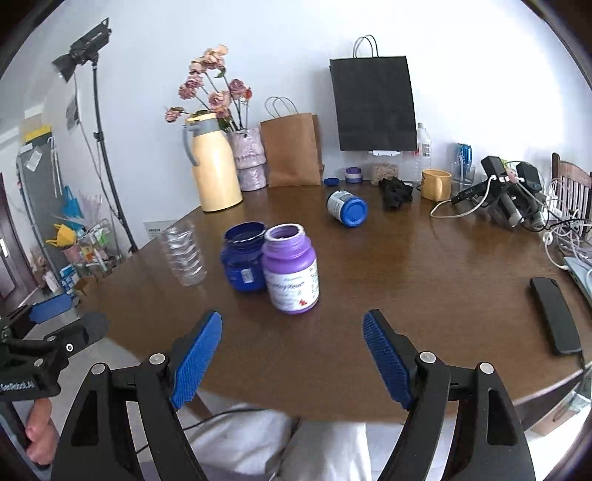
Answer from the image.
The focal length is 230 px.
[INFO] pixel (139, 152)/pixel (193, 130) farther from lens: Pixel (139, 152)
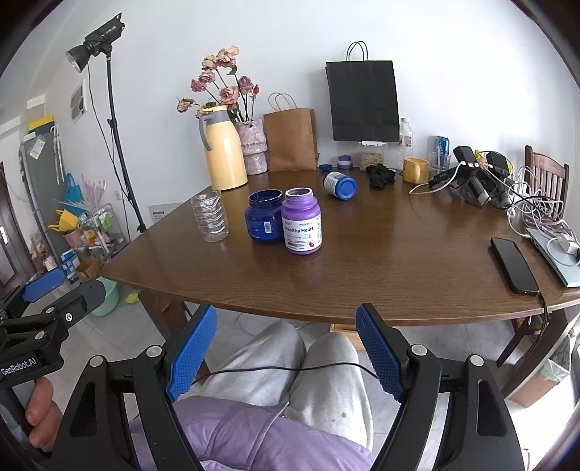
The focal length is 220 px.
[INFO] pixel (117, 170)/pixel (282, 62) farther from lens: Pixel (117, 170)
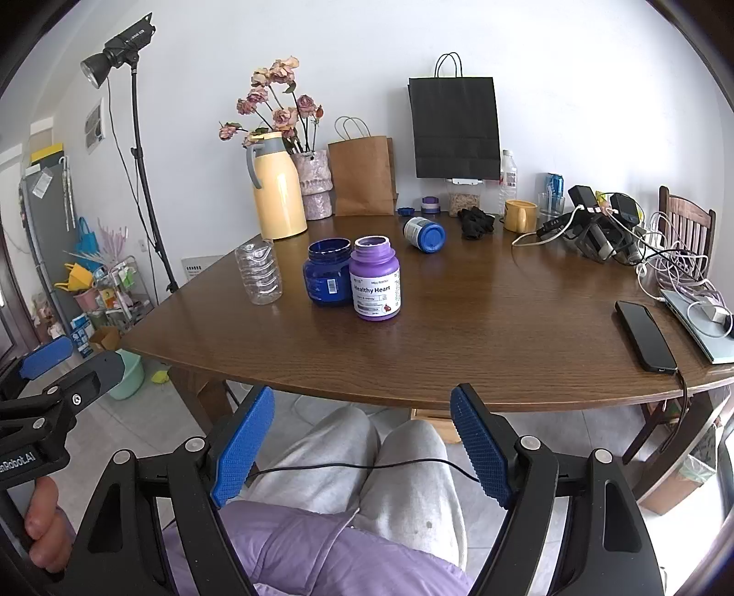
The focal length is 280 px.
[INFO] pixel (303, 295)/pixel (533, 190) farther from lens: Pixel (533, 190)
